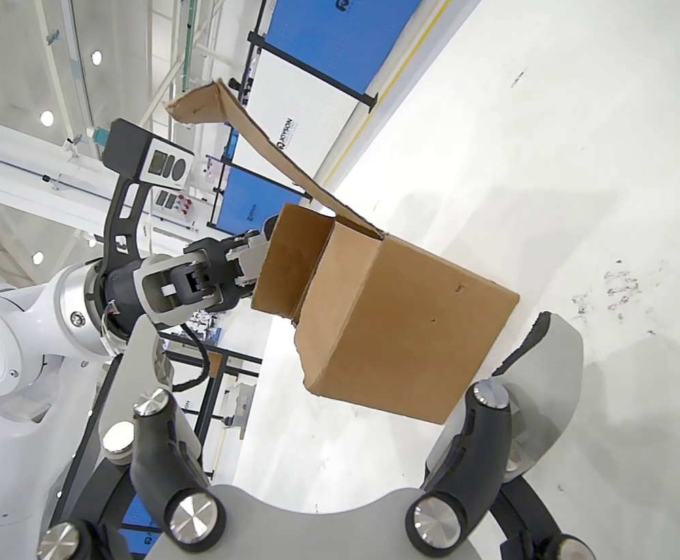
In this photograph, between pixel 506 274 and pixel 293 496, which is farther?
pixel 293 496

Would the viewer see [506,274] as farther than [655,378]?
Yes

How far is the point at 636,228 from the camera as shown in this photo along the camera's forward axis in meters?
0.12

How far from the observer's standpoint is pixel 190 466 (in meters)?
0.07

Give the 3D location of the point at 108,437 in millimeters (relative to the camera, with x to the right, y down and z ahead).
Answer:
(-58, 39, 76)

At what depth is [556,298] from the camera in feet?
0.46

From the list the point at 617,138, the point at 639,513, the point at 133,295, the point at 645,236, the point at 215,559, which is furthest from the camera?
the point at 133,295

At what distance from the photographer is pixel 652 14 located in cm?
13.7

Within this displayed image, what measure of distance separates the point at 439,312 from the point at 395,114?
33.6 centimetres

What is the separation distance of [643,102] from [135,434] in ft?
0.71

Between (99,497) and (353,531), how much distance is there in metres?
0.06

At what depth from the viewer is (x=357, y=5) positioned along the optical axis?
2.37 metres

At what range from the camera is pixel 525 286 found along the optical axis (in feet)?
0.52

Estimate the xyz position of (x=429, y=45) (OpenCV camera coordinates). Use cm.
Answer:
(57.3, -153.2, 217.7)

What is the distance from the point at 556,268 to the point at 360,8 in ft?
9.75

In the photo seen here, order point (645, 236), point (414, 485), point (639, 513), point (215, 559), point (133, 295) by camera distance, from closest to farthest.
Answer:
point (215, 559) → point (639, 513) → point (645, 236) → point (414, 485) → point (133, 295)

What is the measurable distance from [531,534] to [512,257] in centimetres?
13.1

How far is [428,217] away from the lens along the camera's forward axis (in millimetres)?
260

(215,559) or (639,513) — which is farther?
(639,513)

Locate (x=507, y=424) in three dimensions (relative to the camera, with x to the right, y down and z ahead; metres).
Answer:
(0.036, 0.032, 0.070)

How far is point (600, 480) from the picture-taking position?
0.10 m

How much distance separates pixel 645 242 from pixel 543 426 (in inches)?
3.54

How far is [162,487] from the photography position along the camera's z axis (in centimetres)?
6.1
